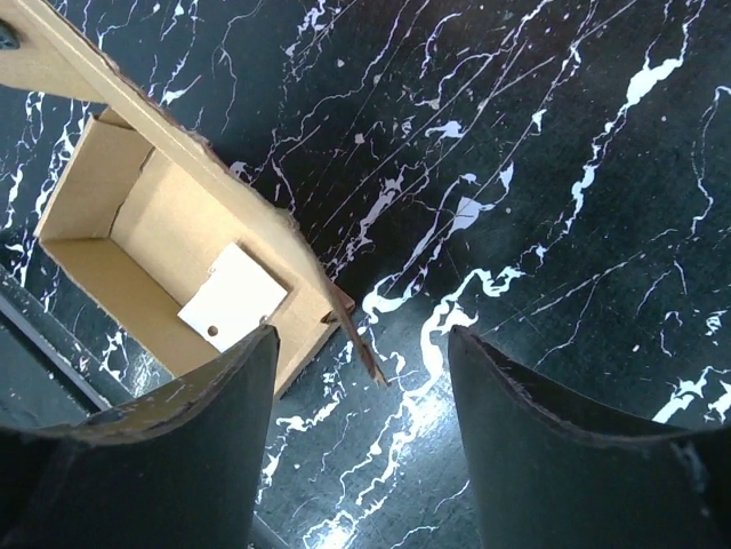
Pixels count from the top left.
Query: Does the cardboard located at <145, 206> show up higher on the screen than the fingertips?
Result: Yep.
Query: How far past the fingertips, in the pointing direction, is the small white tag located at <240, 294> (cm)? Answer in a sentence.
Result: The small white tag located at <240, 294> lies ahead of the gripper tips, along the gripper axis, by 10.3cm.
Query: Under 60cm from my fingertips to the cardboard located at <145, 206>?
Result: yep
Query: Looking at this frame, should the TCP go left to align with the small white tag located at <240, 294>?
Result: yep
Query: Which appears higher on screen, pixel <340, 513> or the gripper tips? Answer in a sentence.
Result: The gripper tips are higher in the photo.
